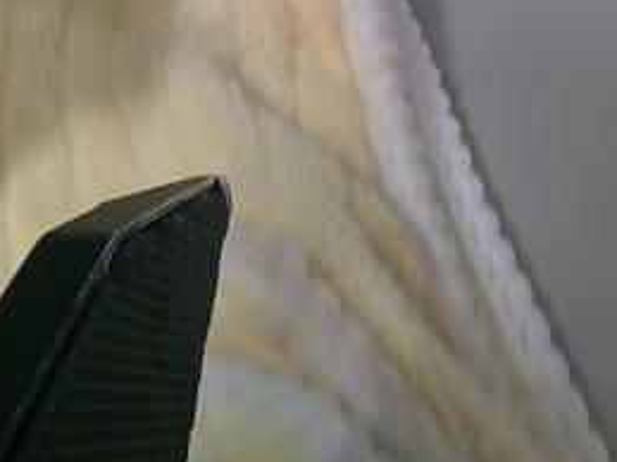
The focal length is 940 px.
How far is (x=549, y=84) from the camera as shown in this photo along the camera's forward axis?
0.585 feet

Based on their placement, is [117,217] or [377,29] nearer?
[117,217]

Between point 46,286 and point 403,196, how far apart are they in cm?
9.1

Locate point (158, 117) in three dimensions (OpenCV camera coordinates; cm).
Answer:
(-2.8, -2.1, 18.2)

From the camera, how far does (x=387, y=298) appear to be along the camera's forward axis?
144 mm

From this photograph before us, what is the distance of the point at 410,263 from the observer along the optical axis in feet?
0.489

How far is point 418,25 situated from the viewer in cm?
18.8

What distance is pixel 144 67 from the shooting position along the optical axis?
190 mm

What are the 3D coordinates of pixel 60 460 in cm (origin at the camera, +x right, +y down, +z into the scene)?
(-1.6, 1.5, 6.9)

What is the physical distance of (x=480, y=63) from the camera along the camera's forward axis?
0.603 feet

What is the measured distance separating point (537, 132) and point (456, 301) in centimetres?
4.4

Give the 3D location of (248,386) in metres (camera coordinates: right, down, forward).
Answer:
(-0.008, 0.021, 0.135)

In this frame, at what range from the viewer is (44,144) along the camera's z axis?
184 mm

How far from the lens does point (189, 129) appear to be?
178 millimetres

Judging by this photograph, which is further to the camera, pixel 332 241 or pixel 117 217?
pixel 332 241

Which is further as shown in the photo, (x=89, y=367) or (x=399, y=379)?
(x=399, y=379)

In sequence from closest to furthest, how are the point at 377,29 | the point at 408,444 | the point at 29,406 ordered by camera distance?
the point at 29,406, the point at 408,444, the point at 377,29

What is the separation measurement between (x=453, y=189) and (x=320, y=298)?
31 millimetres

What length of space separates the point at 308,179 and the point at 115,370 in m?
0.089

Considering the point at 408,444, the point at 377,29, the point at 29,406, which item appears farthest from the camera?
the point at 377,29

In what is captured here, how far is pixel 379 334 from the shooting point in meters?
0.139
